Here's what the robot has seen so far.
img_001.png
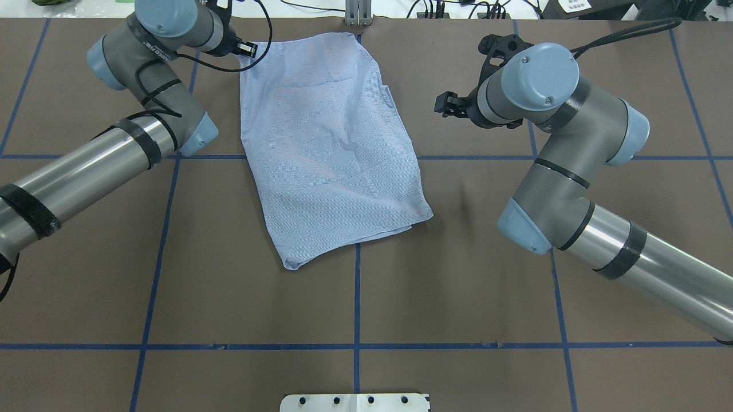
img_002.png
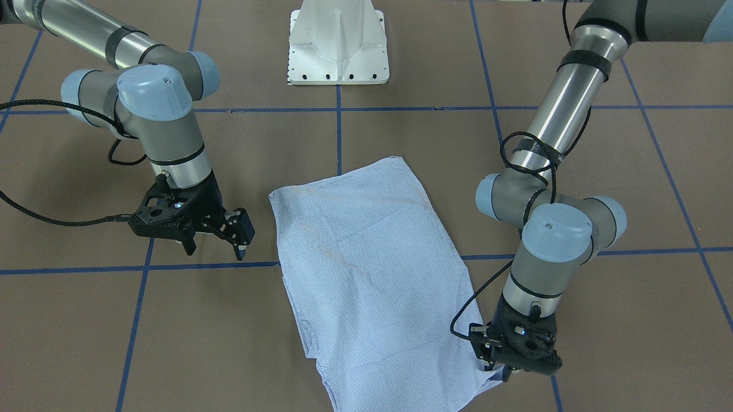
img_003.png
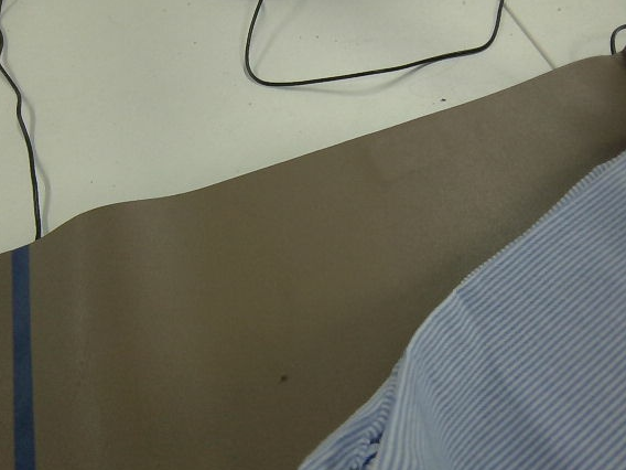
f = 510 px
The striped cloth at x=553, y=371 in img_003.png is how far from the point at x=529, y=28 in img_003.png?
I get 36.9 cm.
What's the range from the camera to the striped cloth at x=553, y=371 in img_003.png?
About 20.5 cm.
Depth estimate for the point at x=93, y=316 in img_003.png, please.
Looks like 25.8 cm.
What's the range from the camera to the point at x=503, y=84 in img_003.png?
It's roughly 43.9 cm from the lens.
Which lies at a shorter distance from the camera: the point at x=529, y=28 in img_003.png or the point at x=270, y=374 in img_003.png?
the point at x=270, y=374 in img_003.png
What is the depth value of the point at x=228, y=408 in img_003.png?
Roughly 23.0 cm.
